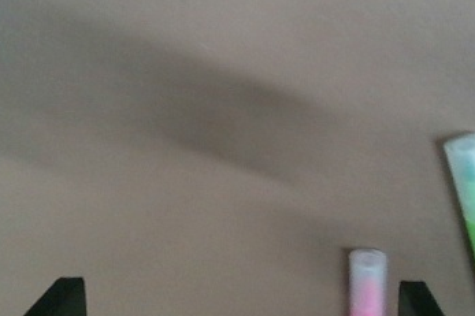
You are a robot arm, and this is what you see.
Q: how far are the fingertips from the translucent cap seen at (x=368, y=264)? Measure in mm. Digits only.
91

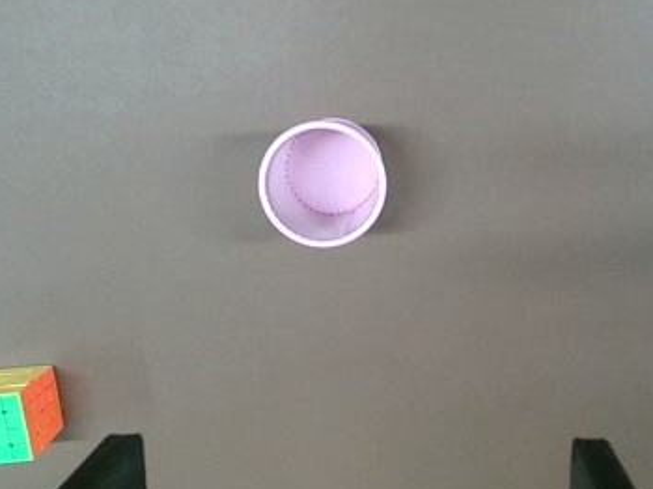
Q: how far are the fingertips from the pink cup? Measure in mm. Digits only.
439

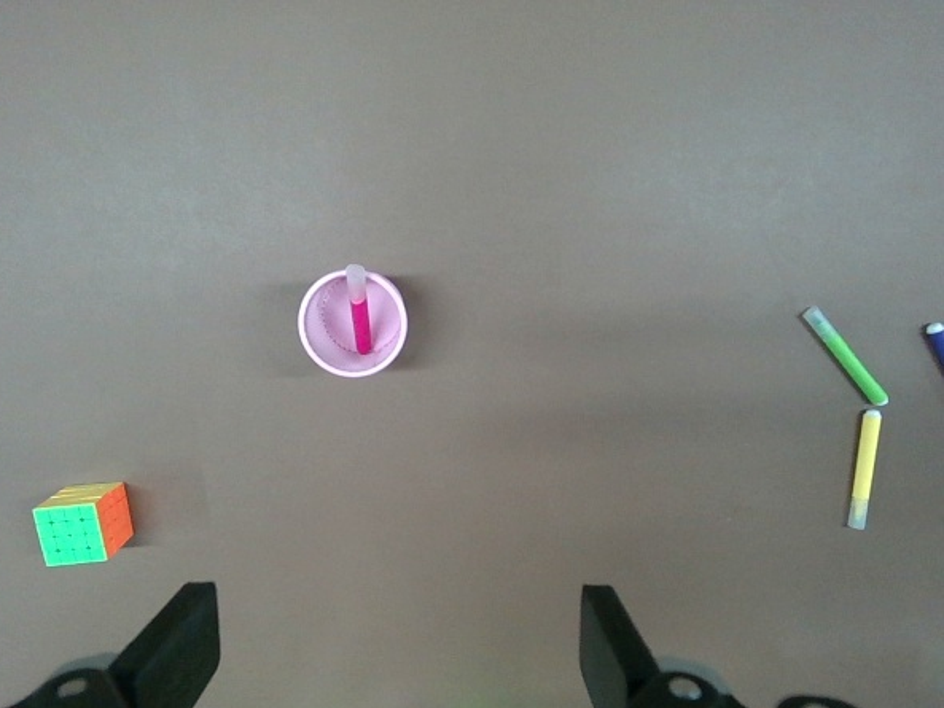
Q: how far are the fingertips from the pink marker? Measure in mm. Digits only.
365

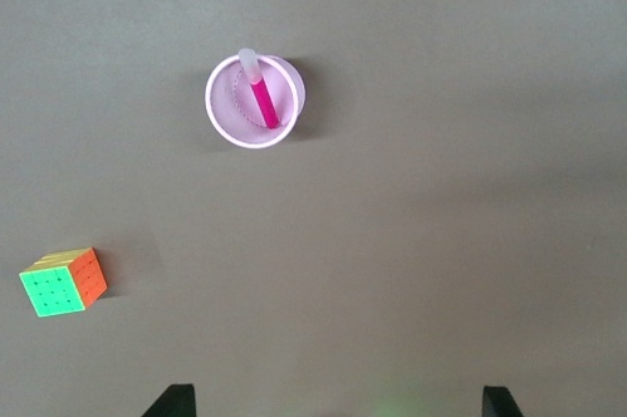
Q: how far are the fingertips from the pink cup? Measure in mm. Digits only.
446

